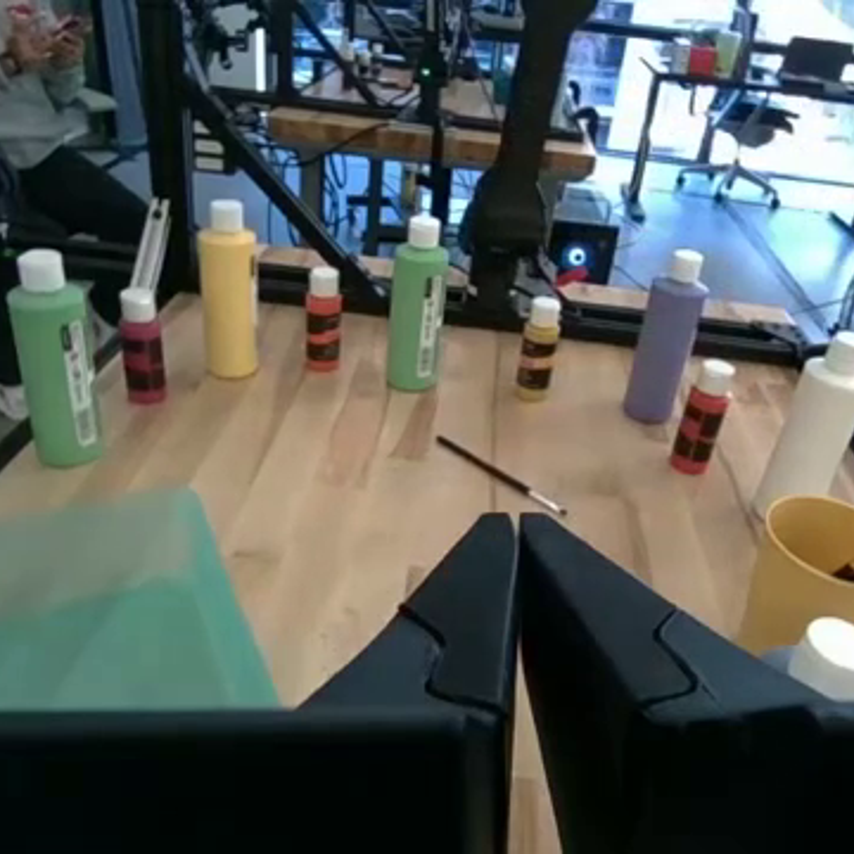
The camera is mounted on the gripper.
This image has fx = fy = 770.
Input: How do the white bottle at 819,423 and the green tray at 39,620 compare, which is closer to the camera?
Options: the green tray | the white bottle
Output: the green tray
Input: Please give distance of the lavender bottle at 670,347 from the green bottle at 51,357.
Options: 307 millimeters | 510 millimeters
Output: 510 millimeters
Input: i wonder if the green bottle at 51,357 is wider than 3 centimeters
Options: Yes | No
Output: Yes
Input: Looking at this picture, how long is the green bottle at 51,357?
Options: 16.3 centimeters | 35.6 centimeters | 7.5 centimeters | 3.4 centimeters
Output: 16.3 centimeters
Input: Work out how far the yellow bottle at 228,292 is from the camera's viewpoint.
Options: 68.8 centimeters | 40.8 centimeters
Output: 68.8 centimeters
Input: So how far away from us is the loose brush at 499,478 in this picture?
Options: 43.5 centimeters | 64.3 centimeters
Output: 64.3 centimeters
